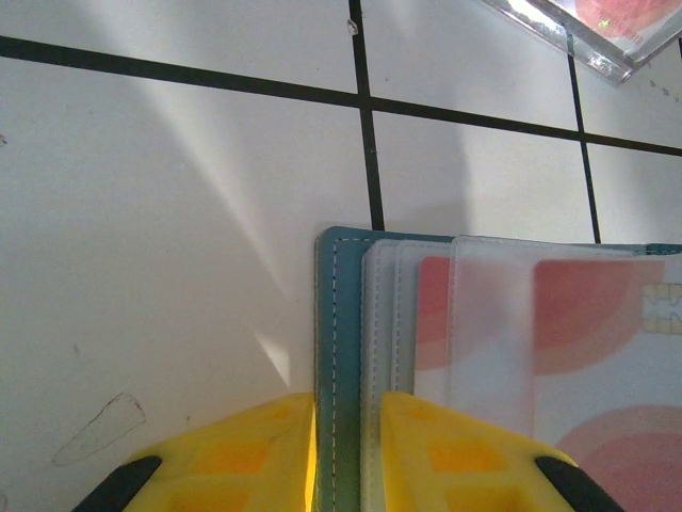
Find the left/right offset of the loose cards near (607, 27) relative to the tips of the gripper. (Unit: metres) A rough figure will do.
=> Estimate: 0.10 metres to the right.
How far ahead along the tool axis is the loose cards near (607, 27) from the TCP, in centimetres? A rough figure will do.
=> Roughly 11 centimetres ahead of the tips.
